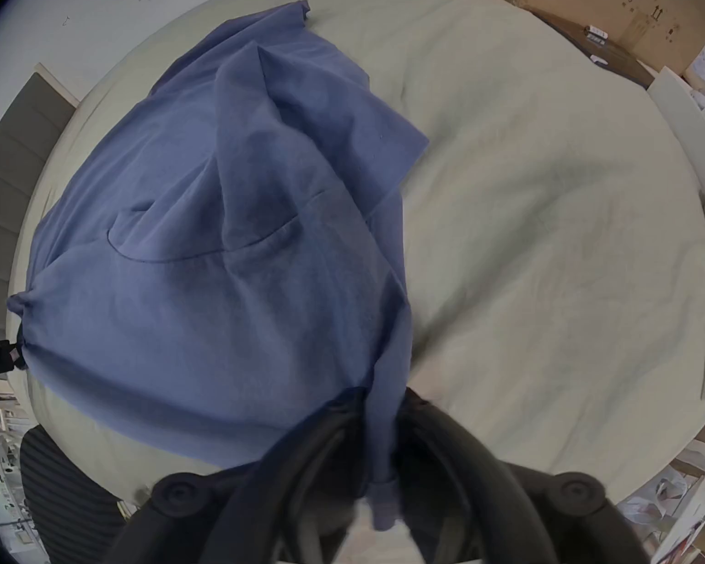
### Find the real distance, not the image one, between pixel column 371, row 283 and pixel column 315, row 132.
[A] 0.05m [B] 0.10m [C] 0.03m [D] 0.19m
B

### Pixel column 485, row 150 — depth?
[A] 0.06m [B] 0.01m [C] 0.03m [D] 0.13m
D

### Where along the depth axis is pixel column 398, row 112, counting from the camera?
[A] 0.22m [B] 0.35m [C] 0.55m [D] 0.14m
D

